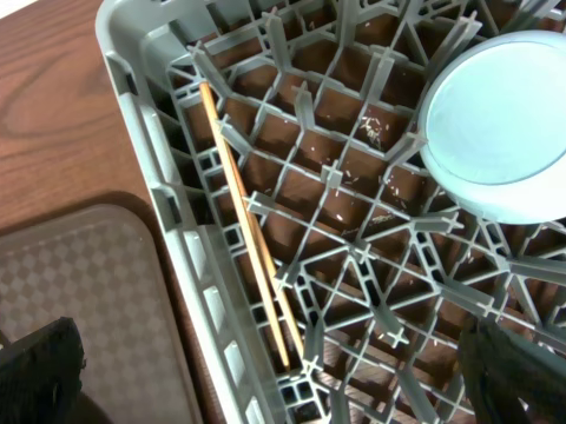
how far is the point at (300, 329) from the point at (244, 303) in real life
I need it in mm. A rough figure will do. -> Somewhere around 51 mm.
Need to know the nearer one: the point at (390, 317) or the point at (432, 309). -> That's the point at (390, 317).
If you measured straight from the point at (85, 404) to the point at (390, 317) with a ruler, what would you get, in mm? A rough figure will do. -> Around 283 mm.
